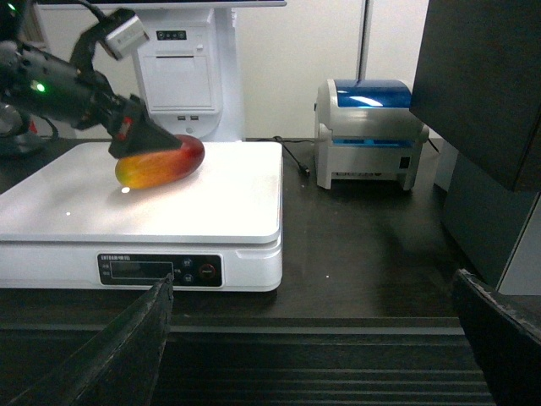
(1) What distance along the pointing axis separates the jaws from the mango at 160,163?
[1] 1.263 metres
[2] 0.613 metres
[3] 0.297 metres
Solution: [3] 0.297 metres
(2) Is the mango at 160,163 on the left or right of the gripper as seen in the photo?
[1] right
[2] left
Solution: [2] left
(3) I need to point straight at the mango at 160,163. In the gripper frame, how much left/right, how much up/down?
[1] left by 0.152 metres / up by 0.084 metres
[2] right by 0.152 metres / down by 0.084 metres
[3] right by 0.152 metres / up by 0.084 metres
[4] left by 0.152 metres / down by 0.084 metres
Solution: [4] left by 0.152 metres / down by 0.084 metres
